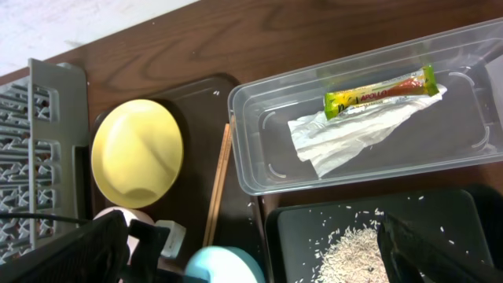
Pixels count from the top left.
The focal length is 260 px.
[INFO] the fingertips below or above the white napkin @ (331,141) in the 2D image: below
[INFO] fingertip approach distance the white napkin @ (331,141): 24 cm
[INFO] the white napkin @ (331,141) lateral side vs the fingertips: right
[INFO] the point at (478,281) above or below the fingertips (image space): below
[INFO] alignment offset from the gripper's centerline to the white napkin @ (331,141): right 11 cm and down 7 cm
